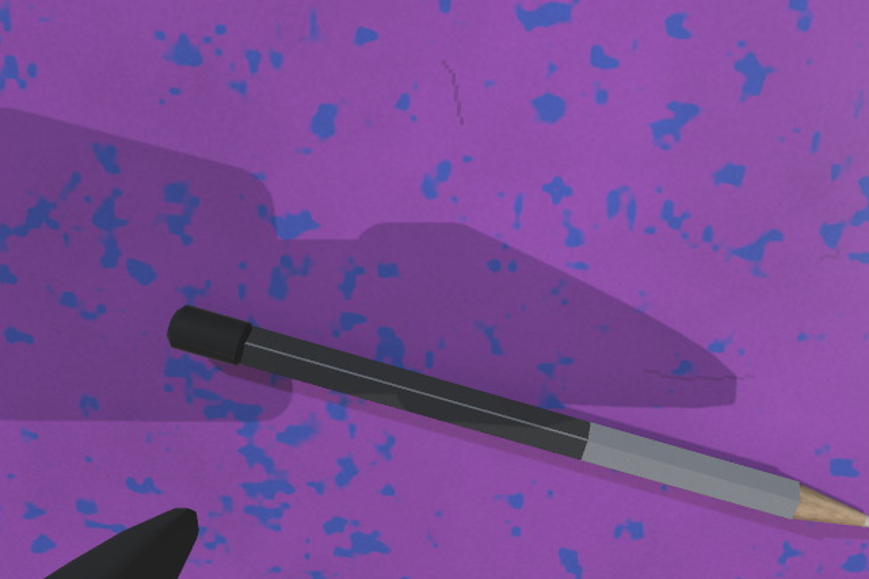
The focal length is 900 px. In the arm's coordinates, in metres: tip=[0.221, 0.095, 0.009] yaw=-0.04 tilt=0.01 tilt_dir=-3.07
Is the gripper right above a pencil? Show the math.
Pencil: pixel (500, 416)
Going straight down, the gripper lands at: (564, 441)
Gap right in the image ≈ -0.010 m
Gap up in the image ≈ 0.005 m
Image right, in the arm's axes = (cos(yaw), sin(yaw)) = (cos(-0.04), sin(-0.04)) = (0.999, -0.040)
Image up, in the arm's axes = (-sin(yaw), cos(yaw)) = (0.040, 0.999)
Move = gap right × image right + gap up × image up = -0.010 × (0.999, -0.040) + 0.005 × (0.040, 0.999) = (-0.010, 0.005) m
Goal = tip + move = (0.221, 0.095) + (-0.010, 0.005) = (0.211, 0.100) m
Distance to move = √((-0.010)² + 0.005²) = 0.011 m
Lined up (within 0.02 m)? 0.011 < 0.02, so yes
